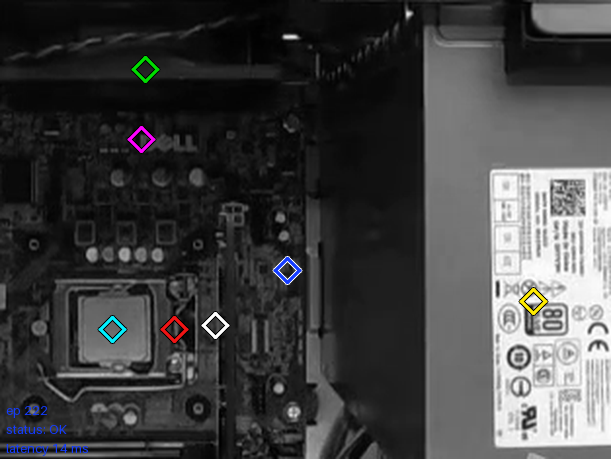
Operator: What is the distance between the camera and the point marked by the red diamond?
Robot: 14in
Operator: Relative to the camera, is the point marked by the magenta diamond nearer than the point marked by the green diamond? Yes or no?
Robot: No
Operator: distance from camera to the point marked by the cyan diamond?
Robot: 14in
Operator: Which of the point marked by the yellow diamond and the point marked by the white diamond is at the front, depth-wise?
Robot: The point marked by the yellow diamond
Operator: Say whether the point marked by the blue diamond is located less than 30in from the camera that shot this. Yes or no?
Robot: Yes
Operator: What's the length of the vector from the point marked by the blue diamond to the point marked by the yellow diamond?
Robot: 6in
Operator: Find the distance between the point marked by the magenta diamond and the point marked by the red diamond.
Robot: 3in
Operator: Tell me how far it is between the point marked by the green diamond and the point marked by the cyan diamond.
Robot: 7in
